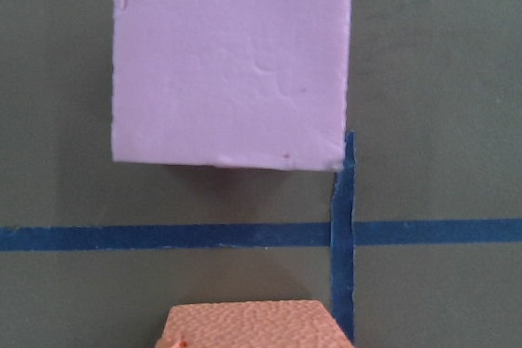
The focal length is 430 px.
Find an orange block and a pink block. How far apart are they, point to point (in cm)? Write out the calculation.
Orange block: pixel (262, 345), depth ≈ 12.8 cm
Pink block: pixel (231, 28), depth ≈ 11.2 cm
Offset across the image ≈ 8.9 cm
Depth offset = 12.8 − 11.2 = 1.6 cm
Total distance = √(offset across the image² + depth offset²) = √(8.9² + 1.6²) = 9.0 cm
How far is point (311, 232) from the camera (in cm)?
17.4
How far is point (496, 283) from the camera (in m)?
0.176
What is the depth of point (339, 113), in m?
0.113
